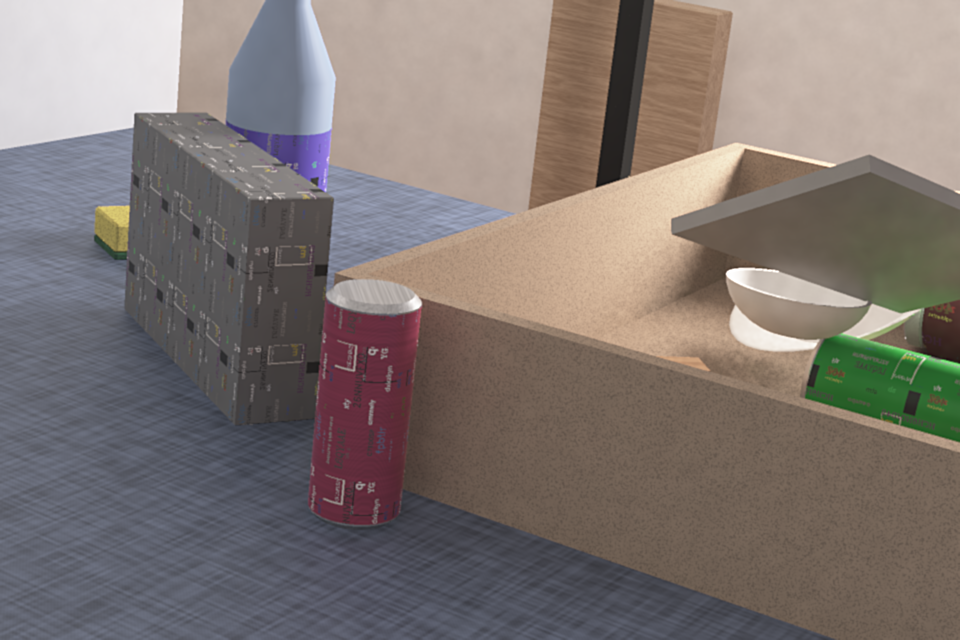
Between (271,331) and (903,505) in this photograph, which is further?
(271,331)

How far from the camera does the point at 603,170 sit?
385.3 centimetres

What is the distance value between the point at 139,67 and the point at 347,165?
8.127 feet

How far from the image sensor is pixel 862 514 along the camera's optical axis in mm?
942

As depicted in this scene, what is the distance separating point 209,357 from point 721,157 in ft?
1.735

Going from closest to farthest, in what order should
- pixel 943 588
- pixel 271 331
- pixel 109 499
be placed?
pixel 943 588 → pixel 109 499 → pixel 271 331

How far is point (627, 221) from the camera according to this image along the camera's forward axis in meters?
1.395

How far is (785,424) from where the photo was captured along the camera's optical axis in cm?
95.4

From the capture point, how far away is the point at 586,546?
103.4 centimetres

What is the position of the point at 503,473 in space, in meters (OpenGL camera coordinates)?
(0.014, -0.088, -1.052)

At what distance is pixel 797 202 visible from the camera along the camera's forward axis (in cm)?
106.1

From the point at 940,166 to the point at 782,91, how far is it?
406 mm

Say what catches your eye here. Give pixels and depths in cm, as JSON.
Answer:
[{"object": "bowl", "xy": [791, 311], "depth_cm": 120.0}, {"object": "can", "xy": [363, 403], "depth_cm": 100.2}]

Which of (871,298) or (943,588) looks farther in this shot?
(871,298)

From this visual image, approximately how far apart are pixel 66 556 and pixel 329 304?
0.634 feet

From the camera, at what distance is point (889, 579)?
0.942 metres

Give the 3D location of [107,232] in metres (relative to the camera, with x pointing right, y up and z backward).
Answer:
(-0.301, 0.071, -1.478)

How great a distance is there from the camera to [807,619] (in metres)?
0.971
